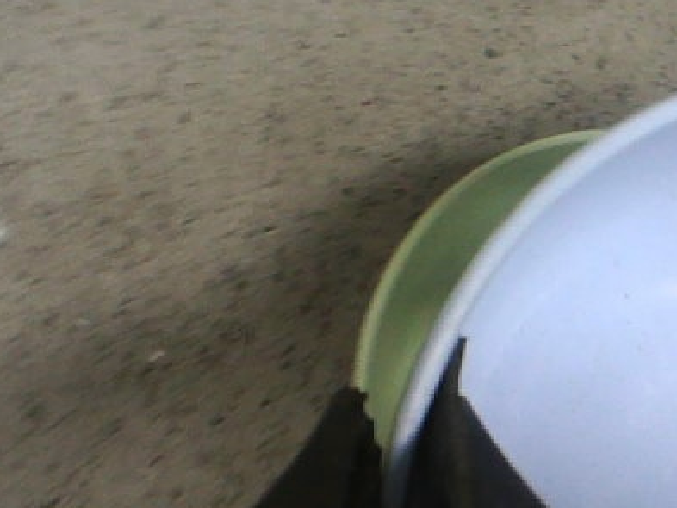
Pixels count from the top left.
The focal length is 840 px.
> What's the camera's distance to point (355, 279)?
Approximately 0.252m.
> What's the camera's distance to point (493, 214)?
Approximately 0.211m.
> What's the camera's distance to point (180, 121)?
Approximately 0.258m.
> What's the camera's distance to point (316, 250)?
Approximately 0.253m.
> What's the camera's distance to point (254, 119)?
Approximately 0.261m.
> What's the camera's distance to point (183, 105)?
Approximately 0.259m.
